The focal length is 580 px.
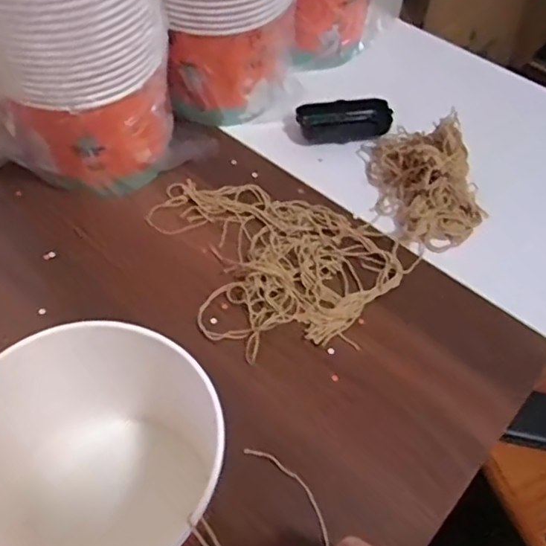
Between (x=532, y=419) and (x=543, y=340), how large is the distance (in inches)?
11.67

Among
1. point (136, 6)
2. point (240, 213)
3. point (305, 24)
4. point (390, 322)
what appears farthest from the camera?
point (305, 24)

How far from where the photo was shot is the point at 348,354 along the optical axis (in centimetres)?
52.6

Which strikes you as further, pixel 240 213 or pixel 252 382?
pixel 240 213

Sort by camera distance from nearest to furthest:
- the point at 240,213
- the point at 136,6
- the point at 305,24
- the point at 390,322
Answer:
1. the point at 136,6
2. the point at 390,322
3. the point at 240,213
4. the point at 305,24

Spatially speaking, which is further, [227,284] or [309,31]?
[309,31]

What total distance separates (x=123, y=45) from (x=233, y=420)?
326 mm

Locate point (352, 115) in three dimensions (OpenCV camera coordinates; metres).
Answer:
(0.095, -0.189, 0.692)

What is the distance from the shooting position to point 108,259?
1.915ft

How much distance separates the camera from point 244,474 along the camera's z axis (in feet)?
1.493

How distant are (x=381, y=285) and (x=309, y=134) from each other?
22.1 cm

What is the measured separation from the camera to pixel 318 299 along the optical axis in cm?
55.6

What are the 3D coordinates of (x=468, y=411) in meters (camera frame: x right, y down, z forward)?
(0.169, 0.120, 0.499)

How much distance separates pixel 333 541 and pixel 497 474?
0.424 m

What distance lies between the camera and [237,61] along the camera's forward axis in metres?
0.629

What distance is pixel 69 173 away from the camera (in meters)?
0.605

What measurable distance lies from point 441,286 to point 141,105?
13.35 inches

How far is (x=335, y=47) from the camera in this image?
0.741 meters

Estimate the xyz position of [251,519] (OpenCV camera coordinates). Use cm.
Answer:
(-1.6, 18.5, 43.6)

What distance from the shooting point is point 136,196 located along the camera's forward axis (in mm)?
628

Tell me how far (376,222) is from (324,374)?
19.1 centimetres

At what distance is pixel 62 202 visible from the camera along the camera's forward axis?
0.623 meters

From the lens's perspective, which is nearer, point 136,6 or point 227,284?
point 136,6
